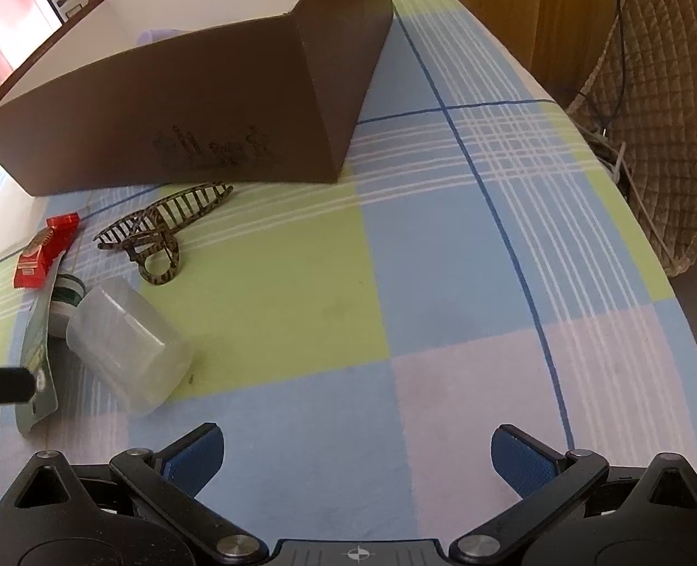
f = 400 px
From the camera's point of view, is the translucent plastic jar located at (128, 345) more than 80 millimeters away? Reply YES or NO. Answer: YES
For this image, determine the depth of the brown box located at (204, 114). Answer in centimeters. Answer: 21.7 centimeters
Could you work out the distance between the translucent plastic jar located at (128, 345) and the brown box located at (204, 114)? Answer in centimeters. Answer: 13.7 centimeters
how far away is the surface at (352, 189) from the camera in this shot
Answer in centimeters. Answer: 25.2 centimeters
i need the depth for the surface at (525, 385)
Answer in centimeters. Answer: 17.4 centimeters
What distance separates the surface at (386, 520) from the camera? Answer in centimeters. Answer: 15.5 centimeters
